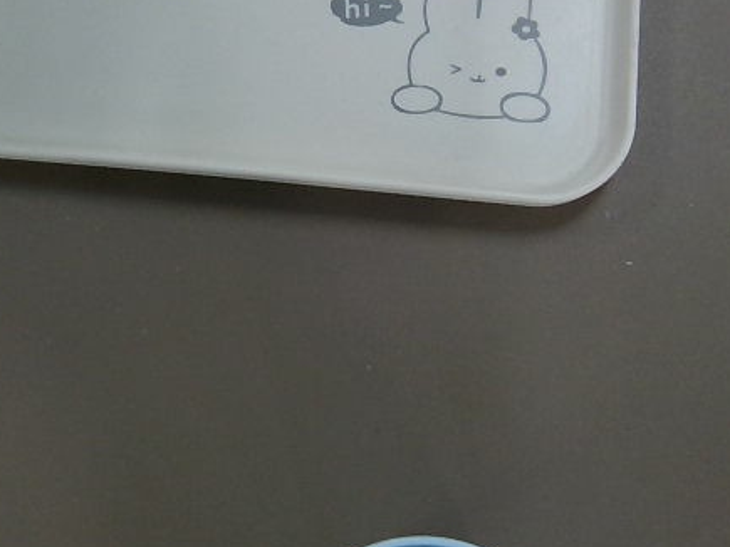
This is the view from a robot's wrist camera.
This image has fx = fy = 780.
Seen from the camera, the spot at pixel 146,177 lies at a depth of 0.30 m.
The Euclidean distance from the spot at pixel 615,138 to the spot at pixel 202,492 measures 0.20 m.
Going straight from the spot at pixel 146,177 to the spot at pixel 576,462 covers 0.19 m.
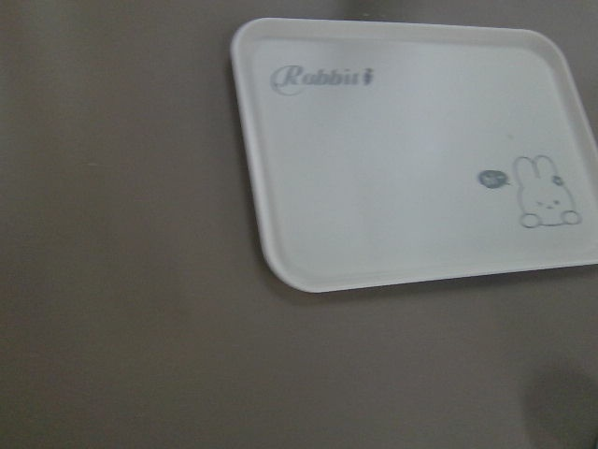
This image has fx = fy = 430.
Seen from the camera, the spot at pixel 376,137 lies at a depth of 0.36 m.
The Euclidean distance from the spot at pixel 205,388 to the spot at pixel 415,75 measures 0.30 m.
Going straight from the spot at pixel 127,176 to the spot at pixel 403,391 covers 0.25 m.
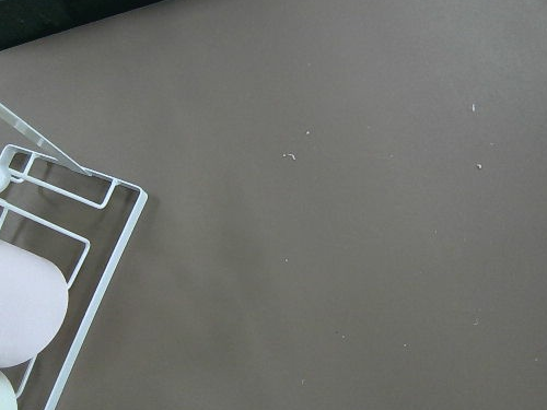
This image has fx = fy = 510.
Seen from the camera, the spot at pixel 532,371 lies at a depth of 0.38 m.
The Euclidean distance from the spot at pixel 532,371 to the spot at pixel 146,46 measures 0.44 m.
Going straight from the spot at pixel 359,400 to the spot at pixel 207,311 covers 0.14 m.
